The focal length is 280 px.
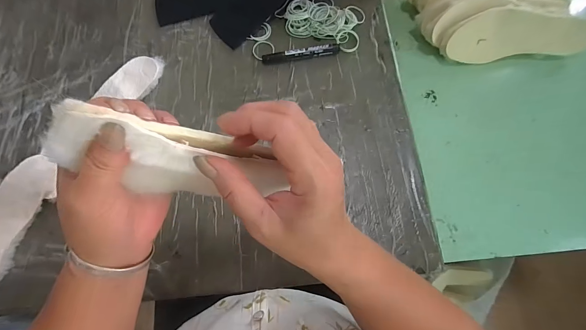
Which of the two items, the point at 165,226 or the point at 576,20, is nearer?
the point at 165,226

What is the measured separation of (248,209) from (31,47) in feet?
2.16

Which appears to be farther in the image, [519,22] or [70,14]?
[70,14]

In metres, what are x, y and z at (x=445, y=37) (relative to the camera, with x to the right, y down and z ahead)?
(0.287, -0.240, 0.538)

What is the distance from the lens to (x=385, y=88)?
1.647ft

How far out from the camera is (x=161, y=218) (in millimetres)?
235

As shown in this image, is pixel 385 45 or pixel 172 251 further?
pixel 385 45

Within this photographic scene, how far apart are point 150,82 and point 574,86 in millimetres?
853

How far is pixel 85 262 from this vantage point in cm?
20.7

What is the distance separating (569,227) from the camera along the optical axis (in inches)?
24.51

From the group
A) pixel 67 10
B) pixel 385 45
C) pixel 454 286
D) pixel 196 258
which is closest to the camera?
pixel 196 258

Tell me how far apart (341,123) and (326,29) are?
0.19m

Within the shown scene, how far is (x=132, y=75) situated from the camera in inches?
20.13

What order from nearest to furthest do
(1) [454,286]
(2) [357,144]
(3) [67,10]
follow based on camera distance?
(2) [357,144] → (3) [67,10] → (1) [454,286]

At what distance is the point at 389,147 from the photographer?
0.47m

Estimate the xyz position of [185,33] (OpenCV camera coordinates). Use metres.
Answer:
(-0.210, -0.256, 0.557)

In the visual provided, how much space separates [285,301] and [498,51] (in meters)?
0.61

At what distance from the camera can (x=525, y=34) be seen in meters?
0.54

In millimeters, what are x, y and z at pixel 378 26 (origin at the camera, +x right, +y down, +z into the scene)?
(162, -262, 539)

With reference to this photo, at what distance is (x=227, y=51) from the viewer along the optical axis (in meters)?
0.54

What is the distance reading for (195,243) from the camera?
1.417 feet

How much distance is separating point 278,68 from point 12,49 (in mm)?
517

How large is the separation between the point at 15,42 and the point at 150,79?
302mm
